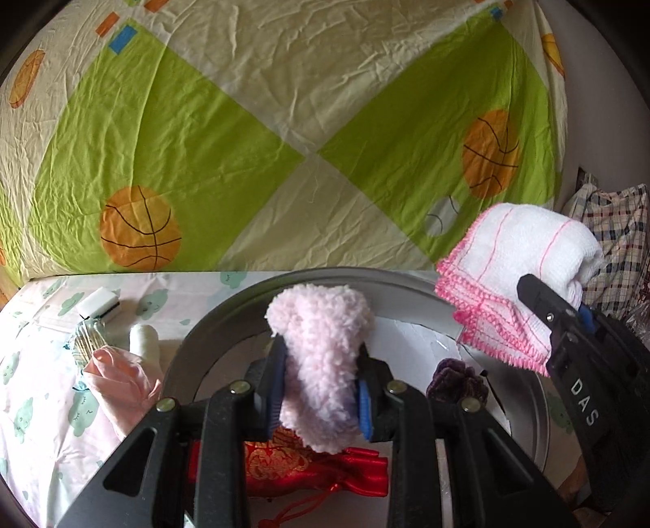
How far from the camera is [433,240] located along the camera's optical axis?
1.204 feet

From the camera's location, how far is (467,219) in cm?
34.9

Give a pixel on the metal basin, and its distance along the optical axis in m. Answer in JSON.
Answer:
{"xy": [228, 317], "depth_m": 0.196}

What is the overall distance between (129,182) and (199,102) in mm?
138

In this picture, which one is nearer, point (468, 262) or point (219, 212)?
point (468, 262)

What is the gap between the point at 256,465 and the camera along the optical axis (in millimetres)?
95

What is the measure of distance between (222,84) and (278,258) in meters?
0.257

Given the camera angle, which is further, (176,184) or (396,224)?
(396,224)

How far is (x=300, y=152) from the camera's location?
10.62 inches

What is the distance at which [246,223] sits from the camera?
32.3cm

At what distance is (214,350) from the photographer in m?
0.190

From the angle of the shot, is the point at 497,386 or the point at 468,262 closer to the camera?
the point at 468,262

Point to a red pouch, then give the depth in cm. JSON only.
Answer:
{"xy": [309, 463], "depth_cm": 10.2}

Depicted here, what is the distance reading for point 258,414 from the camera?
0.228 feet

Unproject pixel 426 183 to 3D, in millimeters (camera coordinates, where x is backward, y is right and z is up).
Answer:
(-322, 159, 138)

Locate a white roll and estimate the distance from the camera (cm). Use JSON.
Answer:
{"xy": [144, 337], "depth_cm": 19.5}

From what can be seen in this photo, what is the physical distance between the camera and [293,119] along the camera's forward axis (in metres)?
0.242

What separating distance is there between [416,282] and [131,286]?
1.309 feet

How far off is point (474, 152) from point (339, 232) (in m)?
0.253

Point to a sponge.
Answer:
(100, 304)

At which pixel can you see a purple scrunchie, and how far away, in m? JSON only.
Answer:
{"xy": [457, 380], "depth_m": 0.161}

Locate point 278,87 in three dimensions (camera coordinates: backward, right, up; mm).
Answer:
(-217, -44, 213)
